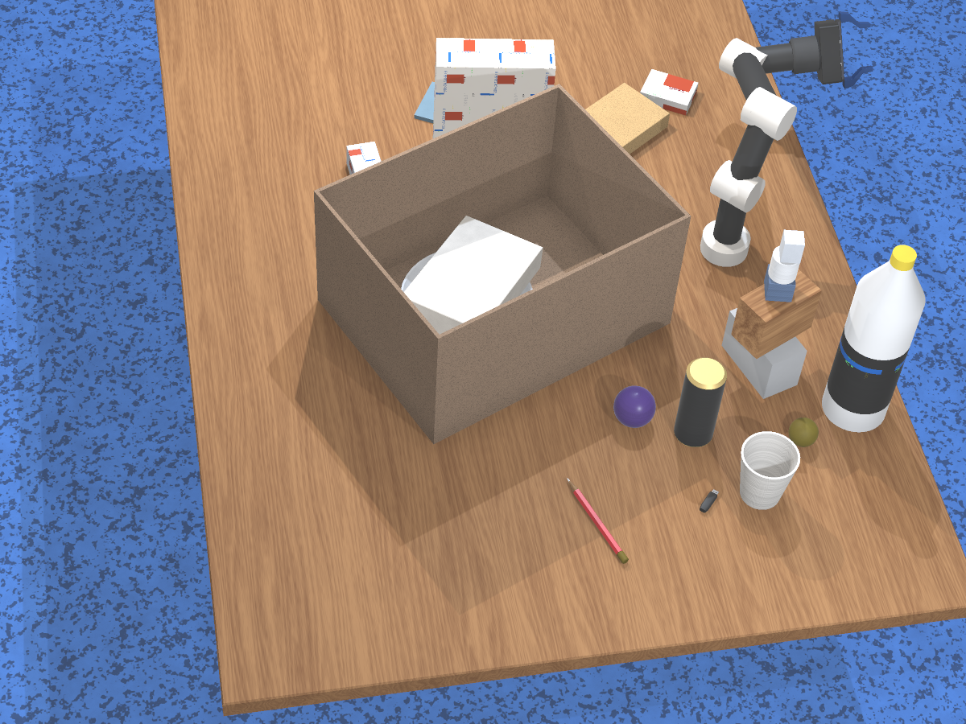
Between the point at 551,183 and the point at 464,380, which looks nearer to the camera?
the point at 464,380

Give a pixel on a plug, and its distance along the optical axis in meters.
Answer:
(708, 501), 2.396 meters

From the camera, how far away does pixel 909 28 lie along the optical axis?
417.4 centimetres

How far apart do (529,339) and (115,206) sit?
1.563 m

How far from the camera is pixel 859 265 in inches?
145.87

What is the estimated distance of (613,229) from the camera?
261.3 centimetres

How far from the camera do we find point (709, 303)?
2.624 meters

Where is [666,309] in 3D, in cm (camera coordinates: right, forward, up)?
(25.7, 256.3, 7.4)

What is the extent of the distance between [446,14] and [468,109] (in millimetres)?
376

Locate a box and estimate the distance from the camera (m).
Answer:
(472, 274), 2.518 m

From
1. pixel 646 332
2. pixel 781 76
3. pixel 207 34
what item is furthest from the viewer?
pixel 781 76

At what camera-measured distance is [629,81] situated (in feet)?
9.554

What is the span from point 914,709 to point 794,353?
0.894m

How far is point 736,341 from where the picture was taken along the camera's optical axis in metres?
2.532

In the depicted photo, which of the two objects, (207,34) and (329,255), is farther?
(207,34)

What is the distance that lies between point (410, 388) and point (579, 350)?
0.797ft

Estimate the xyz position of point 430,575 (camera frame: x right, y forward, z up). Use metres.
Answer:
(-0.067, 2.315, -0.270)

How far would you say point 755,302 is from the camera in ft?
7.964

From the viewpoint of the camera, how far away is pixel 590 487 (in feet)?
7.911
